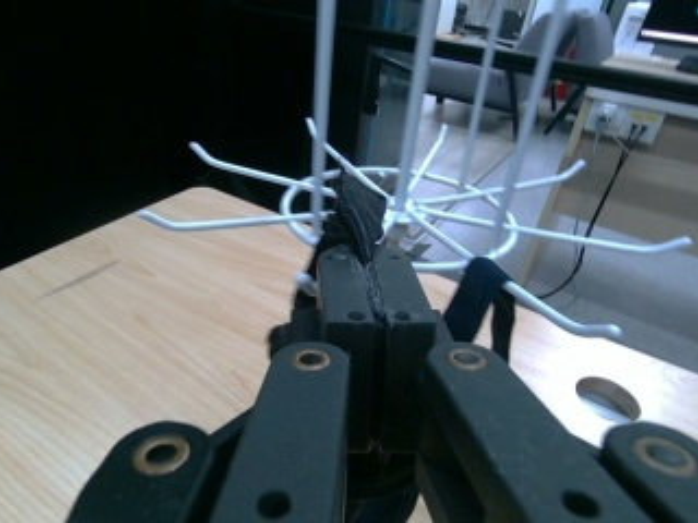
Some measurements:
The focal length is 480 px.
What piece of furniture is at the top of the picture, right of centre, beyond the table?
A grey chair
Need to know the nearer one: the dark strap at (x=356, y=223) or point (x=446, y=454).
point (x=446, y=454)
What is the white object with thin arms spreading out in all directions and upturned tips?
A rack with hooks
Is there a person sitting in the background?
No, nobody is visible
